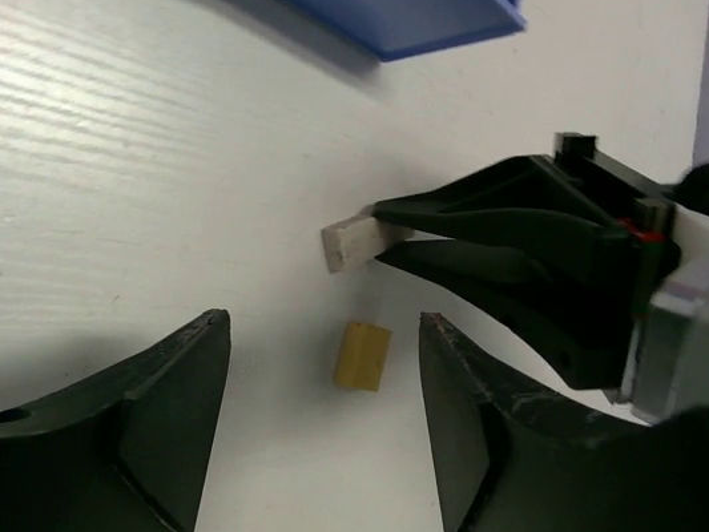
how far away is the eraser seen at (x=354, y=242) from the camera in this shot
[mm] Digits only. 249
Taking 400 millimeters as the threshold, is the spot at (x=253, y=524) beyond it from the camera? nope
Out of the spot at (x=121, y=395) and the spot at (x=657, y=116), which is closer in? spot at (x=121, y=395)
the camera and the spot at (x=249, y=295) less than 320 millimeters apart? yep
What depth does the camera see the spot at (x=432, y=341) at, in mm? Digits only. 125
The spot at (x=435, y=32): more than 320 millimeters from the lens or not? nope
